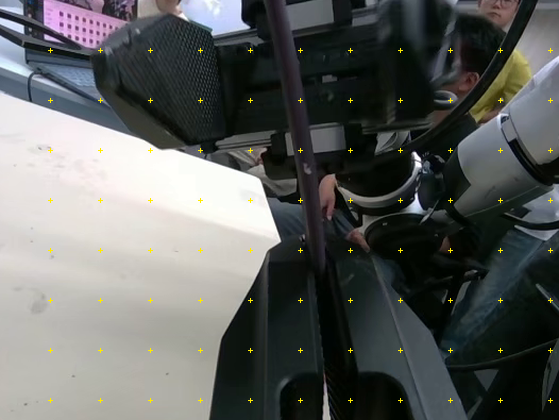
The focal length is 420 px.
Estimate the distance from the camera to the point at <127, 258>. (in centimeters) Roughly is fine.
38

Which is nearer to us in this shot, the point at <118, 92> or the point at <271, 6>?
point at <271, 6>

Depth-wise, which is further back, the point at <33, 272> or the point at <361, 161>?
point at <33, 272>

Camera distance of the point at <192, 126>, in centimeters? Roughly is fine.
11

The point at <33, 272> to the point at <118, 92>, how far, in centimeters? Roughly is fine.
28

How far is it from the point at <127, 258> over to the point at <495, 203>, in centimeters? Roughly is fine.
31

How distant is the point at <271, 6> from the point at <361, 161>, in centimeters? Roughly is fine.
9

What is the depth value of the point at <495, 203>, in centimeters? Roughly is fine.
31

